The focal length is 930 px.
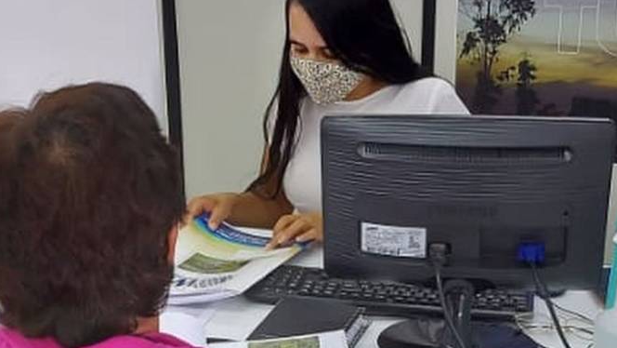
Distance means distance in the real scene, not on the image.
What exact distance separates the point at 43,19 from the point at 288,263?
63 cm

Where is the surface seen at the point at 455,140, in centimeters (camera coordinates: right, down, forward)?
(21, -5, 135)

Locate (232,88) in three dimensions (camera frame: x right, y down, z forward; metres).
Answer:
(-0.25, -0.28, 3.06)

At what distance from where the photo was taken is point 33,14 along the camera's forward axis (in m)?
1.43

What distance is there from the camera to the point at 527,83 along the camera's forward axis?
8.95 feet

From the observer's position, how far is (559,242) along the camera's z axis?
1.39m

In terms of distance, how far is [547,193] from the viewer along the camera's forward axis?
4.44ft

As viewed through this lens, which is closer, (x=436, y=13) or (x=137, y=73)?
(x=137, y=73)

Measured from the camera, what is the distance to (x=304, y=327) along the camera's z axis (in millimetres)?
1485

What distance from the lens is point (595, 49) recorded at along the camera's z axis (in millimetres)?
2630

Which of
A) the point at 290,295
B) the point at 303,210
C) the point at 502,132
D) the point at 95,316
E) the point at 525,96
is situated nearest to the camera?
the point at 95,316

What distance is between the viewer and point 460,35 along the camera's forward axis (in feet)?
9.05

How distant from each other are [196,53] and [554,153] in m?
1.90

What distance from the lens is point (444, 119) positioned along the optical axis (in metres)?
1.37

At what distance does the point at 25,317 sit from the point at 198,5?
2.18 m

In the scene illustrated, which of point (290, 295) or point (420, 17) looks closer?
point (290, 295)

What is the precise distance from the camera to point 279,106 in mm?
2221

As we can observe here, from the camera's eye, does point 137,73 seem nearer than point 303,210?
Yes

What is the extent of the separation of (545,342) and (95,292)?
2.69 ft

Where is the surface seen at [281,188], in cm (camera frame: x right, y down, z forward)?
(-6, 3, 218)

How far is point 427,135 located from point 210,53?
1798 millimetres

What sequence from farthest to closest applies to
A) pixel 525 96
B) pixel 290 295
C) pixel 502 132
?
pixel 525 96
pixel 290 295
pixel 502 132

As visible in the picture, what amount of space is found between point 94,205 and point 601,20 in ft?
6.71
